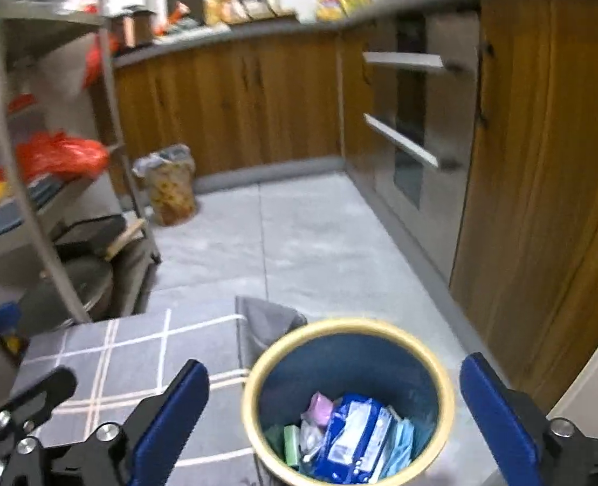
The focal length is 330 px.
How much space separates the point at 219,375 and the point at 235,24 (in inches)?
56.17

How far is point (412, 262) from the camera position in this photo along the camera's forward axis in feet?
3.171

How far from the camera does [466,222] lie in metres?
0.612

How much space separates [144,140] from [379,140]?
43.87 inches

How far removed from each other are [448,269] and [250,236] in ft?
2.491

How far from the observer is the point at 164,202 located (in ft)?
4.401

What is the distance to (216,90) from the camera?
1.393 m

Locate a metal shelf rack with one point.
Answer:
(39, 216)

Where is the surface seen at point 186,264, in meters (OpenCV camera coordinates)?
(-0.402, 0.069, 1.140)

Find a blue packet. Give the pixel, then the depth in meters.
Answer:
(354, 432), 0.448 meters

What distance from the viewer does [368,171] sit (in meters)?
1.262

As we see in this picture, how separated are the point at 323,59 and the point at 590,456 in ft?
5.305

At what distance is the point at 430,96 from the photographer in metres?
0.665

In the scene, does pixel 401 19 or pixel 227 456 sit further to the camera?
pixel 401 19

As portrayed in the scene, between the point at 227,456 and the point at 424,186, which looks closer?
the point at 227,456

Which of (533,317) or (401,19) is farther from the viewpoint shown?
(401,19)

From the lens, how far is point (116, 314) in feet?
2.515

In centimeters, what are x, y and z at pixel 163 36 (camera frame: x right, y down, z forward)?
(-87.6, -129.3, 166.6)

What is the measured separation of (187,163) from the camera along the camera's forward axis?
1332 mm
